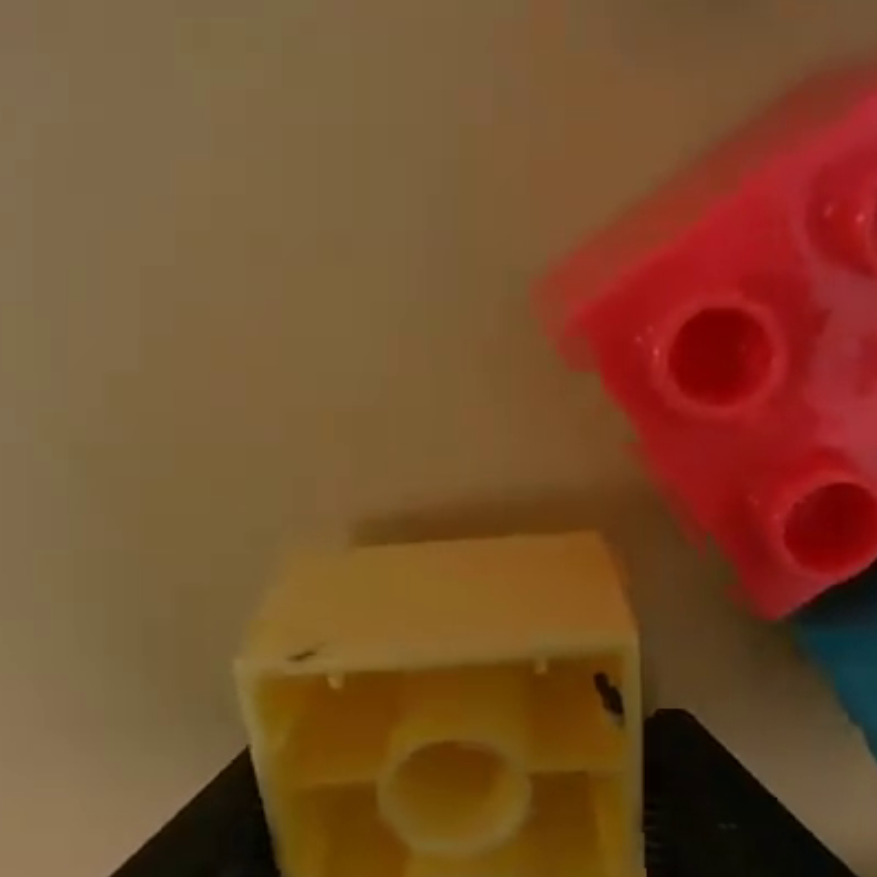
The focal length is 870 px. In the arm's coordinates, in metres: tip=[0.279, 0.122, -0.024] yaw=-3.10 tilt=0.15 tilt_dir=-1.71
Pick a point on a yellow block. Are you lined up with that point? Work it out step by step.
Yellow block: at (461, 765)
Going straight down, the gripper lands at: (481, 765)
Gap right in the image ≈ -0.002 m
Gap up in the image ≈ 0.012 m
Image right, in the arm's axes = (cos(yaw), sin(yaw)) = (cos(-3.10), sin(-3.10)) = (-0.999, -0.042)
Image up, in the arm's axes = (-sin(yaw), cos(yaw)) = (0.042, -0.999)
Move = gap right · image right + gap up · image up = -0.002 · (-0.999, -0.042) + 0.012 · (0.042, -0.999) = (0.003, -0.012) m
New position = tip + move = (0.279, 0.122) + (0.003, -0.012) = (0.282, 0.110) m
Length of the move = √(0.003² + (-0.012)²) = 0.012 m
Lined up (within 0.02 m)? 0.012 < 0.02, so yes
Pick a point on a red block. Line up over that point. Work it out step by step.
Red block: at (855, 322)
Going straight down, the gripper lands at: (481, 765)
Gap right in the image ≈ 0.027 m
Gap up in the image ≈ 0.051 m
Image right, in the arm's axes = (cos(yaw), sin(yaw)) = (cos(-3.10), sin(-3.10)) = (-0.999, -0.042)
Image up, in the arm's axes = (-sin(yaw), cos(yaw)) = (0.042, -0.999)
Move = gap right · image right + gap up · image up = 0.027 · (-0.999, -0.042) + 0.051 · (0.042, -0.999) = (-0.025, -0.052) m
New position = tip + move = (0.279, 0.122) + (-0.025, -0.052) = (0.254, 0.070) m
Length of the move = √((-0.025)² + (-0.052)²) = 0.058 m
Lined up to begin with (within 0.02 m)? 0.058 ≥ 0.02, so no
